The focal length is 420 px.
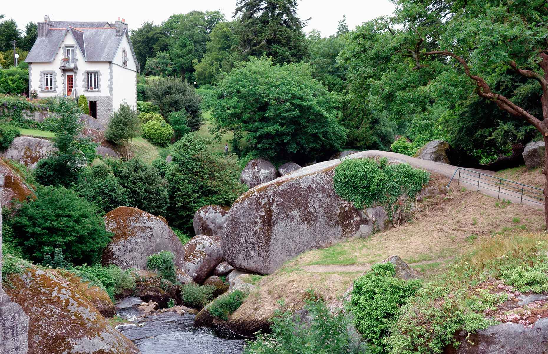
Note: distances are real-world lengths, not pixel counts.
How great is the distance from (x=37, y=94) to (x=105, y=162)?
67.4ft

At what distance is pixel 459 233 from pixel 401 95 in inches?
204

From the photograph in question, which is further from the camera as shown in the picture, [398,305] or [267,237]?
[267,237]

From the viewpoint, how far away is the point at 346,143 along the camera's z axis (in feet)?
127

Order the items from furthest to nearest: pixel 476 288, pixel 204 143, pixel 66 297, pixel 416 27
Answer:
pixel 204 143, pixel 416 27, pixel 66 297, pixel 476 288

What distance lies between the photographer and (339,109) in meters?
38.6

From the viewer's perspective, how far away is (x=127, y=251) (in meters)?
18.5

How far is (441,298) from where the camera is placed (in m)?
8.67

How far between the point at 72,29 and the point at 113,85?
657 centimetres

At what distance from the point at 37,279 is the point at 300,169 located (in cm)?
1230

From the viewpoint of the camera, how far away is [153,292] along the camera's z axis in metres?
16.8

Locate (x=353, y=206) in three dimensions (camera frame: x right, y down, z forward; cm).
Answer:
(321, 118, 1670)

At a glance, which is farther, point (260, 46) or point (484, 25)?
point (260, 46)

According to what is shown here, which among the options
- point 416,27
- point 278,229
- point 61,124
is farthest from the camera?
point 61,124

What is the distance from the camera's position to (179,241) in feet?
70.1

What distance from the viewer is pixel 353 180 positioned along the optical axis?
659 inches

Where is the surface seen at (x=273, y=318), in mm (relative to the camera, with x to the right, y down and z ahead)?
(-10, 3093, 9102)

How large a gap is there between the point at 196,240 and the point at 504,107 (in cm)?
1637

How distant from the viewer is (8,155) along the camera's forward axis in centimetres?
2419

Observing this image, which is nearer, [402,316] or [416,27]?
[402,316]

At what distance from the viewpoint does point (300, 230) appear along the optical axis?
55.6 ft

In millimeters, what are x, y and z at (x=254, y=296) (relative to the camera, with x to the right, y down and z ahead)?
(-654, 4036, 14109)

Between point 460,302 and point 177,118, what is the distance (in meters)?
36.2
